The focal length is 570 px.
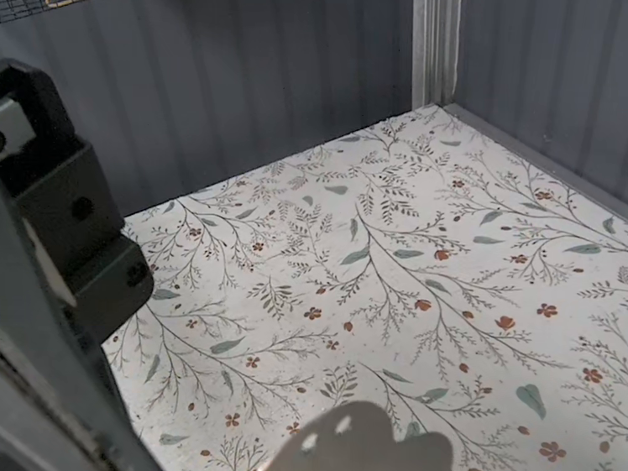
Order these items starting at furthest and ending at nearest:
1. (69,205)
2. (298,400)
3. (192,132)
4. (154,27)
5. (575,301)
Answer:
(192,132) → (154,27) → (575,301) → (298,400) → (69,205)

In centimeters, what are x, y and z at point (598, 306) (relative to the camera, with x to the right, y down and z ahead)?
(25.1, 6.3, 52.7)

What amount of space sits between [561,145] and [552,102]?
0.050m

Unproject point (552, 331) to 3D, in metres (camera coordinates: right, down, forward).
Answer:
(0.207, 0.082, 0.512)

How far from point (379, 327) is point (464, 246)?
0.143 metres

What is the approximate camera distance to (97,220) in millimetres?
154

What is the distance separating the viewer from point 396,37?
86.2 centimetres

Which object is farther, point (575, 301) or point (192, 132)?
point (192, 132)

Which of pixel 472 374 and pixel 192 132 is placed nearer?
pixel 472 374

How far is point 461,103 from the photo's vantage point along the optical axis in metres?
0.901

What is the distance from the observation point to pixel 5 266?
9.8cm

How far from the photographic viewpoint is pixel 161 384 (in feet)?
1.659

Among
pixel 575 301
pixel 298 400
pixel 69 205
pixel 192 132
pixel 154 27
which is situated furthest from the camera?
pixel 192 132

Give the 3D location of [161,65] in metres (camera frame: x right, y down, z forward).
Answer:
(-0.196, -0.196, 0.728)

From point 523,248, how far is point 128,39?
507 millimetres

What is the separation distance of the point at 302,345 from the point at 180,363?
0.386ft

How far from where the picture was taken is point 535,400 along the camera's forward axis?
1.494 ft

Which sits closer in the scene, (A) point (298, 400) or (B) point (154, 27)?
(A) point (298, 400)

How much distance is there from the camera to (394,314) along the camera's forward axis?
546 millimetres

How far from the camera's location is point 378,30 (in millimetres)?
842

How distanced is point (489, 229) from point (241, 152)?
0.373 metres

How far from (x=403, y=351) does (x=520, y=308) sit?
117 mm

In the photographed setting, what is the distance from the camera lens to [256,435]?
0.453 metres
